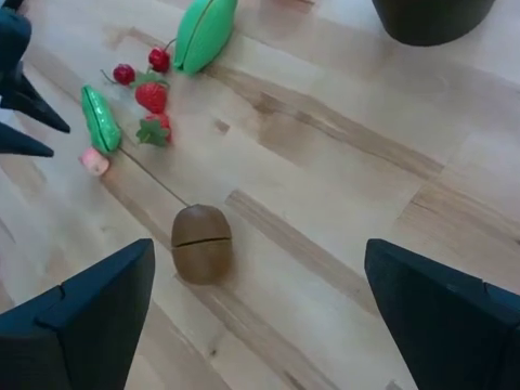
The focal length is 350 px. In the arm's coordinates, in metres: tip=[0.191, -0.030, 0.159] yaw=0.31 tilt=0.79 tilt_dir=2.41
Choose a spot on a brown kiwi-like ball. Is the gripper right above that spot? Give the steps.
Brown kiwi-like ball: pixel (200, 234)
Going straight down, the gripper lands at: (358, 279)
Offset right in the image ≈ -0.108 m
Offset up in the image ≈ 0.036 m
Image right, in the arm's axes = (cos(yaw), sin(yaw)) = (cos(0.31), sin(0.31)) = (0.952, 0.305)
Image up, in the arm's axes = (-sin(yaw), cos(yaw)) = (-0.305, 0.952)
Move = offset right × image right + offset up × image up = -0.108 × (0.952, 0.305) + 0.036 × (-0.305, 0.952) = (-0.114, 0.001) m
Goal = tip + move = (0.191, -0.030) + (-0.114, 0.001) = (0.077, -0.029) m
Length of the move = √((-0.114)² + 0.001²) = 0.114 m
Lined up (within 0.02 m)? 0.114 ≥ 0.02, so no
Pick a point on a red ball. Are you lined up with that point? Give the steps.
Red ball: pixel (159, 59)
Going straight down, the gripper lands at: (358, 279)
Offset right in the image ≈ -0.184 m
Offset up in the image ≈ 0.239 m
Image right, in the arm's axes = (cos(yaw), sin(yaw)) = (cos(0.31), sin(0.31)) = (0.952, 0.305)
Image up, in the arm's axes = (-sin(yaw), cos(yaw)) = (-0.305, 0.952)
Move = offset right × image right + offset up × image up = -0.184 × (0.952, 0.305) + 0.239 × (-0.305, 0.952) = (-0.248, 0.171) m
Goal = tip + move = (0.191, -0.030) + (-0.248, 0.171) = (-0.057, 0.141) m
Length of the move = √((-0.248)² + 0.171²) = 0.301 m
Lined up (within 0.02 m)? 0.301 ≥ 0.02, so no
